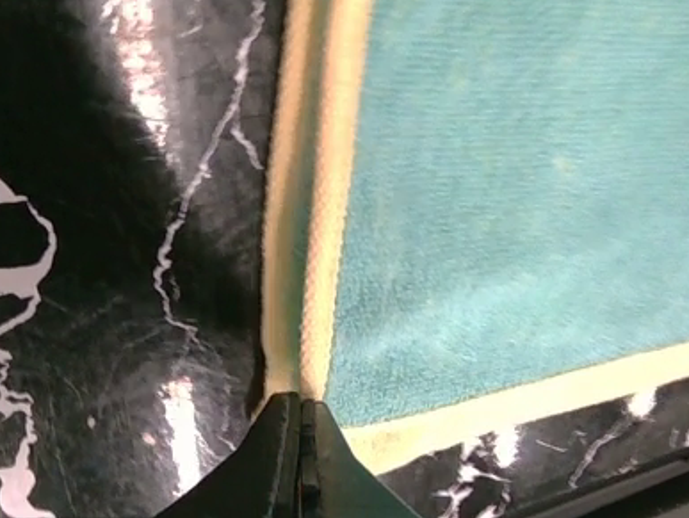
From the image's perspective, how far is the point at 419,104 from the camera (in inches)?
5.58

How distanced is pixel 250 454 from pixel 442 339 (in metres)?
0.082

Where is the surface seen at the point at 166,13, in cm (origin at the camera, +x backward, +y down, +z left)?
(-11.7, -4.0, 2.9)

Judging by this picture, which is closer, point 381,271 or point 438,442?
point 381,271

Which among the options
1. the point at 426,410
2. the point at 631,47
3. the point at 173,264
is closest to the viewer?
the point at 173,264

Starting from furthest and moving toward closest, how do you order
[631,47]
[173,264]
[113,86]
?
[631,47], [173,264], [113,86]

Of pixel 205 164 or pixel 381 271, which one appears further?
pixel 381 271

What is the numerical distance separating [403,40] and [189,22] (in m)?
0.040

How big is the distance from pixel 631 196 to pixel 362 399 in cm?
8.7

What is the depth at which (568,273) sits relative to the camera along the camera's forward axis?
186 mm

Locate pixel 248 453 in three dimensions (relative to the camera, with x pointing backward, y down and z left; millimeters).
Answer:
(-103, 29, 15)

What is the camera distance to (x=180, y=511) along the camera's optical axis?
0.263 ft

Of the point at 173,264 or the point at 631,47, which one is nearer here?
the point at 173,264

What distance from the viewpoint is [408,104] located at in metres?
0.141

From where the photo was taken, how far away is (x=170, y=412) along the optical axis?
15.6 centimetres

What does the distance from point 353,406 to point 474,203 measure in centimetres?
5.6

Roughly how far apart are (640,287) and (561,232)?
4.3cm

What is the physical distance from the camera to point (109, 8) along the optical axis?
11.2cm

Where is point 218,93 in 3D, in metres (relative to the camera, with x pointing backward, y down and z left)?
(-0.127, -0.030, 0.023)

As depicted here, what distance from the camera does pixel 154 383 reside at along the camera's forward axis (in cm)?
15.0

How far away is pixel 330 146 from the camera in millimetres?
132

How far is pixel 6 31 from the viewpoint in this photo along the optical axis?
0.351ft

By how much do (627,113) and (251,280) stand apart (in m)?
0.097
